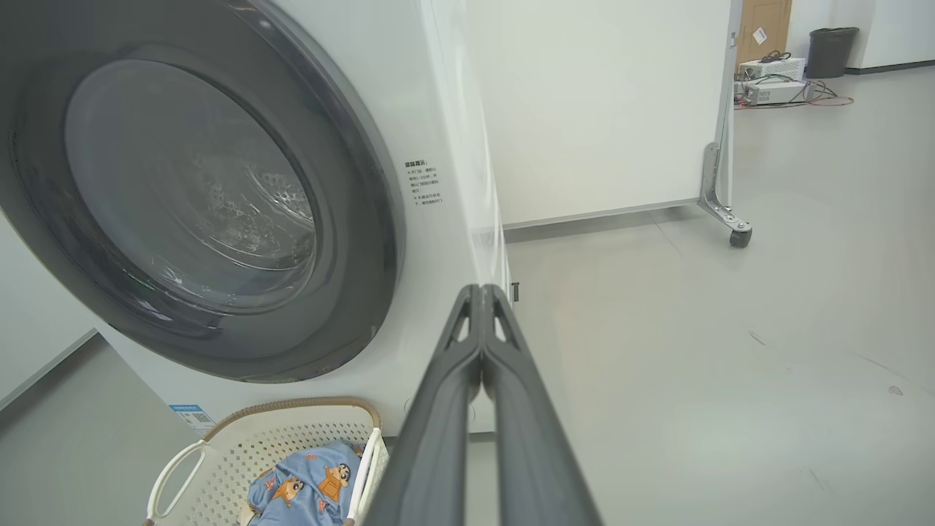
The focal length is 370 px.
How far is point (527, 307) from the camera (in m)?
0.87
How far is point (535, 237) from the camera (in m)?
1.17
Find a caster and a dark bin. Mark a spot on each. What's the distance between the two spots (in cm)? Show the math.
Caster: pixel (738, 236), depth ≈ 88.7 cm
Dark bin: pixel (833, 41), depth ≈ 207.9 cm
Offset in the image plane ≈ 207.0 cm
Depth offset = 207.9 − 88.7 = 119.2 cm
Straight-line distance = √(offset in the image plane² + depth offset²) = √(207.0² + 119.2²) = 238.9 cm
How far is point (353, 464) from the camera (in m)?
0.53
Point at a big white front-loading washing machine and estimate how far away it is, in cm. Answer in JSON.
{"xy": [248, 198], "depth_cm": 42.8}
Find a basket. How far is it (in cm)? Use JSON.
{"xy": [271, 429], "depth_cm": 56.6}
